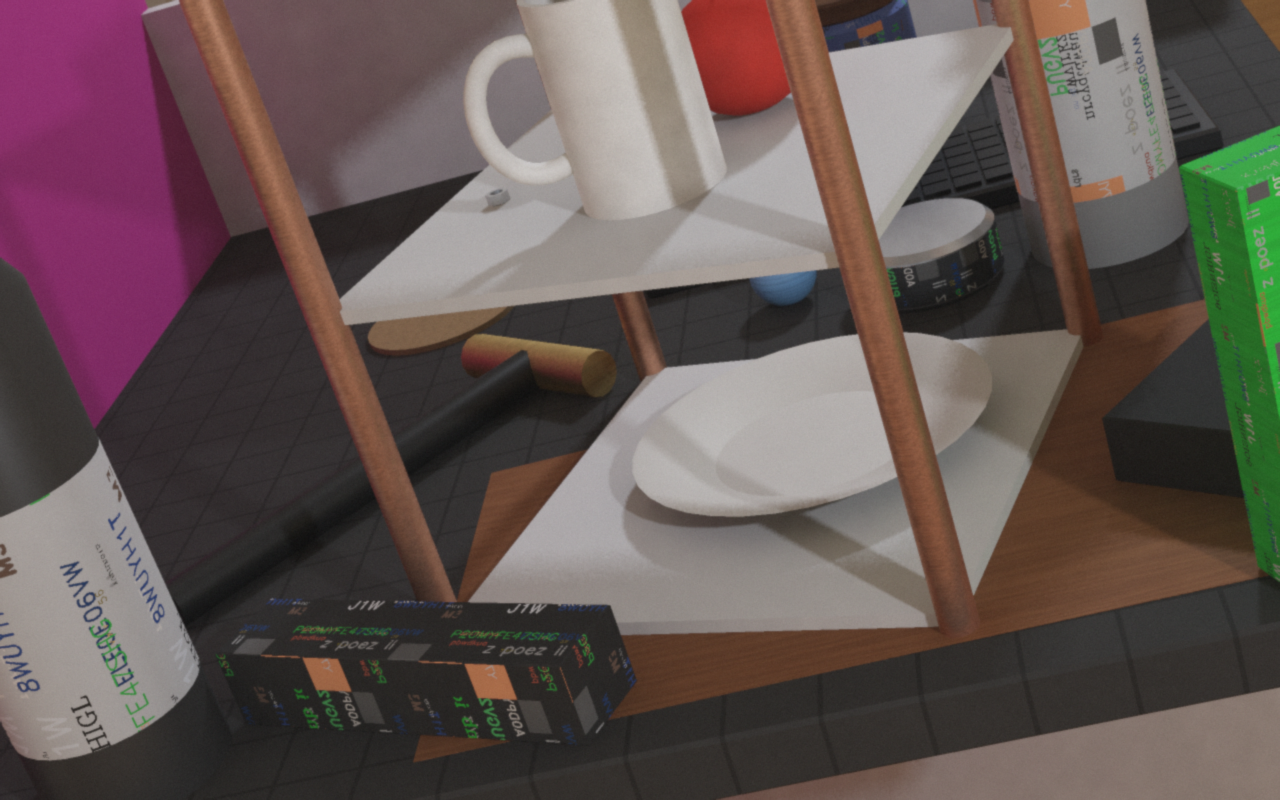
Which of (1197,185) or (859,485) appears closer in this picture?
(1197,185)

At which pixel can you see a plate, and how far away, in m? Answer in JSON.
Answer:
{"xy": [799, 428], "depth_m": 1.013}

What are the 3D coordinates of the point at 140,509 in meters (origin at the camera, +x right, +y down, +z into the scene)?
(-0.297, 0.065, 1.203)

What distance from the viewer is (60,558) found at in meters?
0.838

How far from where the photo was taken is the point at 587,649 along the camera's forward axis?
0.833m

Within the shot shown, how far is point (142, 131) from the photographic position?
154.6cm

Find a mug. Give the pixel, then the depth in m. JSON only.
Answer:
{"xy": [608, 104], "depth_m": 0.849}

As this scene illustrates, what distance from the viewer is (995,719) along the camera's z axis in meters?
0.795

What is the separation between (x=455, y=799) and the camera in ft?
2.728

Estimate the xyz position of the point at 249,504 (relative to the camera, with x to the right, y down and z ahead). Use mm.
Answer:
(-224, 60, 1161)

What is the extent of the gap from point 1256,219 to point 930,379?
1.021 ft

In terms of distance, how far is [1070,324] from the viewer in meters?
1.024

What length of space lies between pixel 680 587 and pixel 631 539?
2.46 inches

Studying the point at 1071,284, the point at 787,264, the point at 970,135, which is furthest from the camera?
the point at 970,135

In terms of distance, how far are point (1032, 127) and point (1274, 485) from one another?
276mm

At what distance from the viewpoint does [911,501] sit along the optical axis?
0.799m

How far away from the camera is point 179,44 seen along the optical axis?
1604mm

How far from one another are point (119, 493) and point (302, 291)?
118 mm

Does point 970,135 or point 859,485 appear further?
point 970,135
